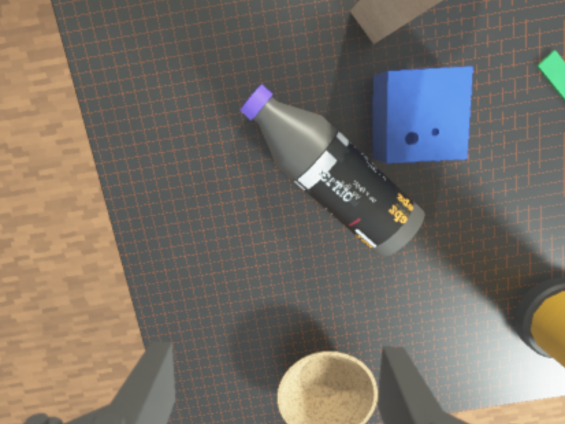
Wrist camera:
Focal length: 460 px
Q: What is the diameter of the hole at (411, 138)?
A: 0.5 inches
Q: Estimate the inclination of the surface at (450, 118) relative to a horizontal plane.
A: 0°
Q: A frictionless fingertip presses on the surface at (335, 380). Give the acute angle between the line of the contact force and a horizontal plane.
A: 89°
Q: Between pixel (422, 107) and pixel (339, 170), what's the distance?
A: 3.5 inches
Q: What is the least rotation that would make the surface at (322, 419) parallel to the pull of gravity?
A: 31°
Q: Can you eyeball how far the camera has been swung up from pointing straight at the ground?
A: 12°
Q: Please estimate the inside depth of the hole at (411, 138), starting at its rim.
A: 0.5 inches
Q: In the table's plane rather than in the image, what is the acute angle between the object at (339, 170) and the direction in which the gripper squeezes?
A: 40°
